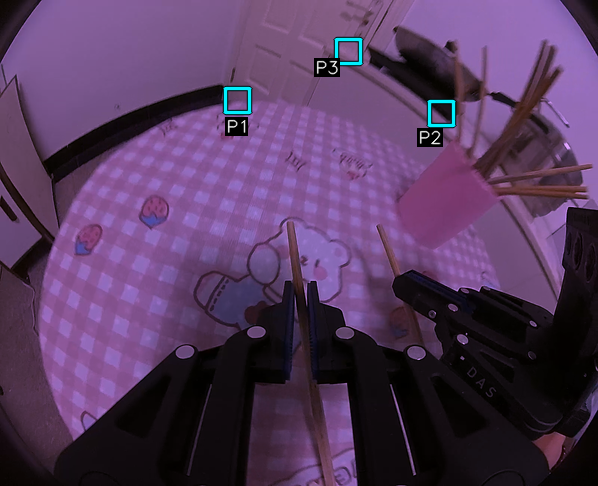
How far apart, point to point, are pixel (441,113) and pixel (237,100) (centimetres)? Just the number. 140.0
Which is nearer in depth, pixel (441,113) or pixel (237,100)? pixel (441,113)
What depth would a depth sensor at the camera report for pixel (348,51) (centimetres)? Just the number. 45.4
